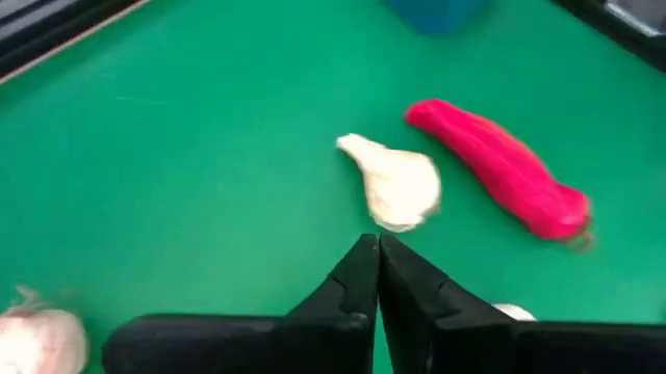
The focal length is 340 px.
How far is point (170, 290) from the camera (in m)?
0.169
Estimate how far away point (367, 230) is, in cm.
20.1
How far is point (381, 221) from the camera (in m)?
0.186
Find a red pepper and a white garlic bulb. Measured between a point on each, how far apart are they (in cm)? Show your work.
Red pepper: at (496, 166), depth ≈ 20.3 cm
White garlic bulb: at (396, 187), depth ≈ 17.7 cm
Difference in the image plane ≈ 6.7 cm
Depth difference = 20.3 - 17.7 = 2.6 cm
Total distance = √(difference in the image plane² + depth difference²) = √(6.7² + 2.6²) = 7.2 cm
